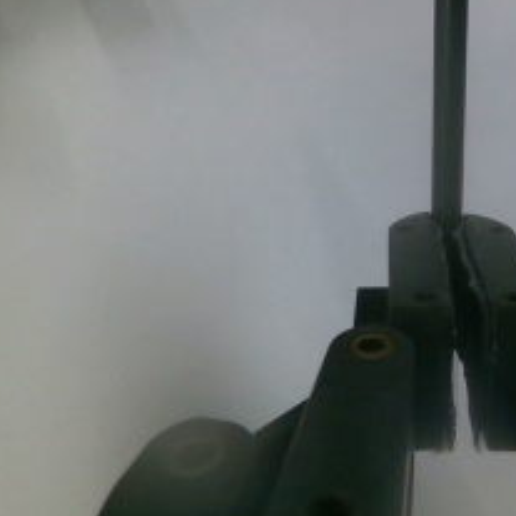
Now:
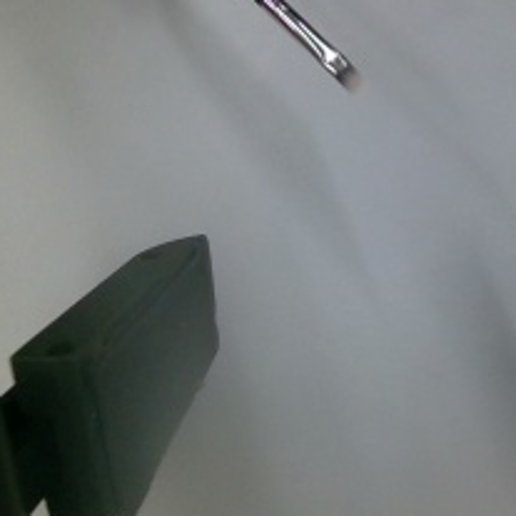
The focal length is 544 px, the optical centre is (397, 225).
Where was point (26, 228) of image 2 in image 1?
[54, 320]
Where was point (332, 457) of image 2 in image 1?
hidden
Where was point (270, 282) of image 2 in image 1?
[280, 331]
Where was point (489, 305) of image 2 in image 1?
hidden
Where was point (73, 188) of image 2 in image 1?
[96, 280]
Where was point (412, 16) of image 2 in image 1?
[378, 99]
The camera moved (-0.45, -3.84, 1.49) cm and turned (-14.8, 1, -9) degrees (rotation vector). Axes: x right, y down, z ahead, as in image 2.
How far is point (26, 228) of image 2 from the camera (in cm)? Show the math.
Match in image 1: (54, 320)
Lens distortion: small
Without the rotation = (54, 320) rotated by (14.8, -1, 9) degrees = (40, 123)
Parallax in y = 123 - 228 = -105 px
Pixels from centre = 123 - 225 = -102 px
Depth = (focal length * move down - pixels from centre * move ahead) / parallax = (544 * (-3.84) - (-102) * 1.49) / (-105) = (-2088.96 - (-151.98)) / (-105) = -1936.98 / (-105) = 18.4 cm
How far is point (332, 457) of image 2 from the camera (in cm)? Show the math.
Match in image 1: hidden, so can't triangulate
Depth by eye ≈ 16.1 cm
